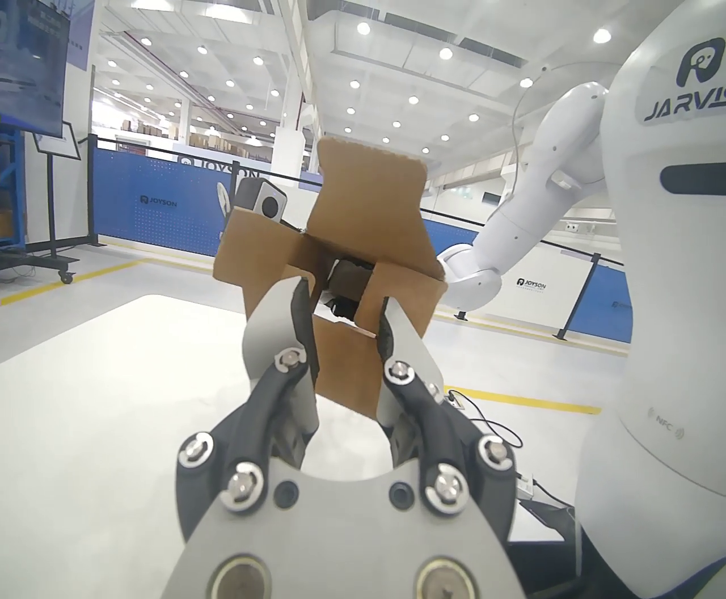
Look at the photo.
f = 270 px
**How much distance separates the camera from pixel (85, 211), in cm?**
277.5

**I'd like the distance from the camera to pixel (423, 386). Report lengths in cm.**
8.2

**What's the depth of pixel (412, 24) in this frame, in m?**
3.138

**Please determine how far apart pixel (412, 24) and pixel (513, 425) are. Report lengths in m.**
4.482

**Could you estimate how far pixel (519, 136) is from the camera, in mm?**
4686

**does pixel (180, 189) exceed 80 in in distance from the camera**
yes

